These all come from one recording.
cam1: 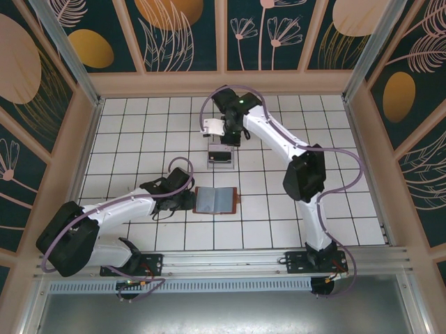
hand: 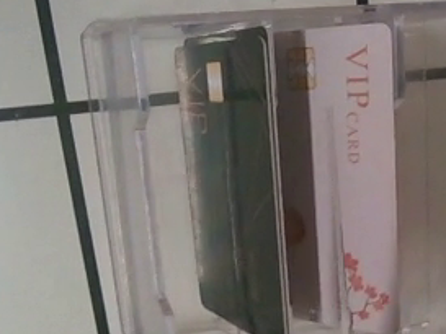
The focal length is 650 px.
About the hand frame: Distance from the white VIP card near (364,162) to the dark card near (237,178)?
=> about 1.5 inches
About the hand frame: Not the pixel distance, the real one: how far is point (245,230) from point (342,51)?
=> about 2.3 inches
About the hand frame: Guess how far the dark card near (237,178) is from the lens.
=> about 7.4 inches
